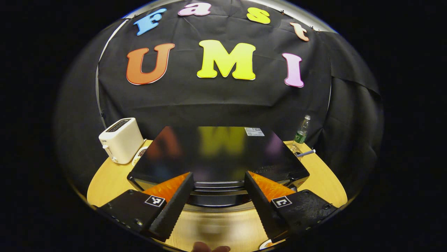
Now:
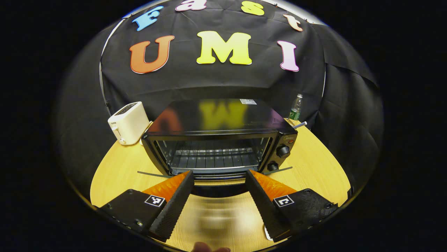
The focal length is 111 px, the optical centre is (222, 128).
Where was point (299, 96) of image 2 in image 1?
[307, 117]
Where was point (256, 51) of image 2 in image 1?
[260, 65]
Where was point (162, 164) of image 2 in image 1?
hidden
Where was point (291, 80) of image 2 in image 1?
[296, 97]
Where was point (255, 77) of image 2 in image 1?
[257, 94]
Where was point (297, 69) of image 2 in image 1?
[301, 85]
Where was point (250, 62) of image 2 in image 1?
[253, 77]
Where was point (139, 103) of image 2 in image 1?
[133, 119]
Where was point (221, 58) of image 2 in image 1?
[223, 72]
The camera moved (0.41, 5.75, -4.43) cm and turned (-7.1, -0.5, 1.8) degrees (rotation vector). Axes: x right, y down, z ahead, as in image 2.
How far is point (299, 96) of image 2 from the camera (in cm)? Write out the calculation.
In image 1: (307, 117)
Lens distortion: too large to triangulate
Depth ≈ 43.5 cm
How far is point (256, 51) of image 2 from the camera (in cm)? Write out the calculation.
In image 1: (260, 65)
Lens distortion: too large to triangulate
Depth ≈ 51.1 cm
